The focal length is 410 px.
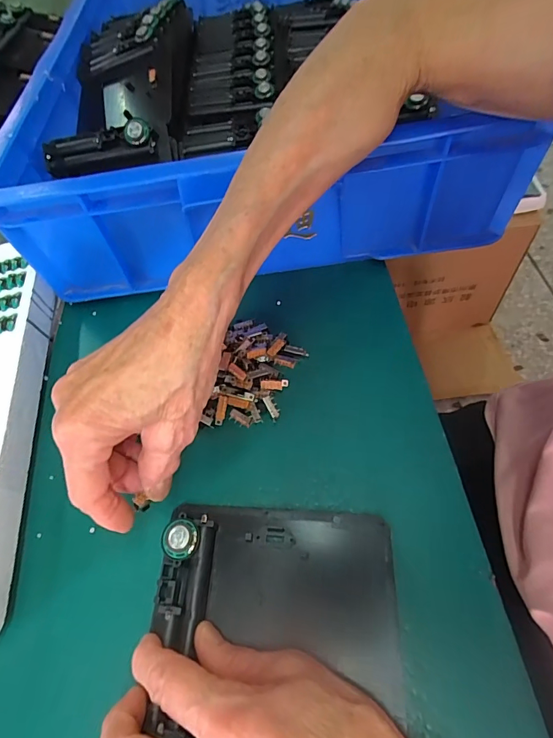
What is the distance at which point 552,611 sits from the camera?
0.327 meters

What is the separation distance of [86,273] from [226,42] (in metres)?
0.406

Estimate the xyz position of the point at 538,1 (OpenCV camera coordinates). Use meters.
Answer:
(0.119, -0.166, 0.183)

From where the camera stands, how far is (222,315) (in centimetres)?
19.4

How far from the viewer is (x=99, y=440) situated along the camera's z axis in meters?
0.183

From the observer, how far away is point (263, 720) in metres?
0.171

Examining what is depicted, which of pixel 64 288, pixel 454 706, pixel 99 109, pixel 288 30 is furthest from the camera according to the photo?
pixel 288 30

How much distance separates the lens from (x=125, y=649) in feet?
0.761

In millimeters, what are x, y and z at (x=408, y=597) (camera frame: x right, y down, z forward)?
(71, 123, 238)

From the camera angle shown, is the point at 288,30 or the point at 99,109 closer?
the point at 99,109

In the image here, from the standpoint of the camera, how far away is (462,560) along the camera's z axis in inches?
9.57

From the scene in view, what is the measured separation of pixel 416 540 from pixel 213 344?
6.51 inches

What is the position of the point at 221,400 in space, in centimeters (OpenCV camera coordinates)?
(-4.0, 2.2, 29.8)

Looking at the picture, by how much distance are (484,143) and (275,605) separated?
31.2 centimetres

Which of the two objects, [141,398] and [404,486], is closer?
[141,398]

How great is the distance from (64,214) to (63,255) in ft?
0.172

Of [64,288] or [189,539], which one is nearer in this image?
[189,539]

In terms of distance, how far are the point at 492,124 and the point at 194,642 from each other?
34.4cm

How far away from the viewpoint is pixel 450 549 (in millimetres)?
246

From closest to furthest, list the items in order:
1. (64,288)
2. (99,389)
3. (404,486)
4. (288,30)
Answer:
(99,389), (404,486), (64,288), (288,30)

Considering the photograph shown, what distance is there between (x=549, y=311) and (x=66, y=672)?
1399 millimetres

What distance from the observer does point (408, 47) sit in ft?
0.711

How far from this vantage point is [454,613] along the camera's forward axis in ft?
0.768
